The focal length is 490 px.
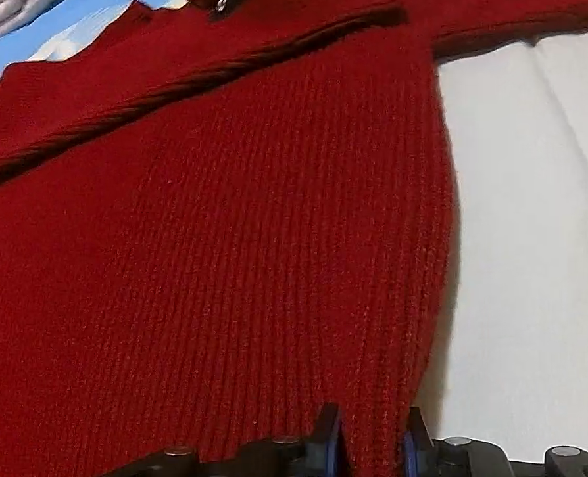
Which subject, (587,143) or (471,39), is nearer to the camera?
(587,143)

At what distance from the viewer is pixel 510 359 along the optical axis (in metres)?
0.155

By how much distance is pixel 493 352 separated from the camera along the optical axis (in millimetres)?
159

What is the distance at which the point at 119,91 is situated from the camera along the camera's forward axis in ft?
1.129

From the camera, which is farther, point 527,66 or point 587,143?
point 527,66

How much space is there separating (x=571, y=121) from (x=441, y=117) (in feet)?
0.220

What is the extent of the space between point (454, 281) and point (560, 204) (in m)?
0.061

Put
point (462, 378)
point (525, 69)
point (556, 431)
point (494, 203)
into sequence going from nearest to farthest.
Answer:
1. point (556, 431)
2. point (462, 378)
3. point (494, 203)
4. point (525, 69)

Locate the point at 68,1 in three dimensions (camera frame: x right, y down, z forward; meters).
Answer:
(-0.452, -0.467, 0.806)

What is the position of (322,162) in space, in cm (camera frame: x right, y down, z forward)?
(1.2, -3.2, 20.8)

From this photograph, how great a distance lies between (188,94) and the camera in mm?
310

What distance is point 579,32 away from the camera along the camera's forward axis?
10.21 inches

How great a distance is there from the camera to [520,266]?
0.176m

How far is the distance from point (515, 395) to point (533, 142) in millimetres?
127

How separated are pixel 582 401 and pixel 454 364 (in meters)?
0.047

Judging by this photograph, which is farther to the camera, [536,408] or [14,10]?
[14,10]

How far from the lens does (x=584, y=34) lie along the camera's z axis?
256 mm

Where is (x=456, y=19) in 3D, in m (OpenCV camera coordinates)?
(0.097, -0.143, 0.280)

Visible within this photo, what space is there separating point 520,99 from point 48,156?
12.57 inches

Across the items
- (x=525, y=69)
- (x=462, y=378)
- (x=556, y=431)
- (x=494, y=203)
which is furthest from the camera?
(x=525, y=69)

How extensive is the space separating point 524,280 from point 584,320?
28 millimetres

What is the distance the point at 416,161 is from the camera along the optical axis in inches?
7.86

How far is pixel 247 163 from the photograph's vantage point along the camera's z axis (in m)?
0.222
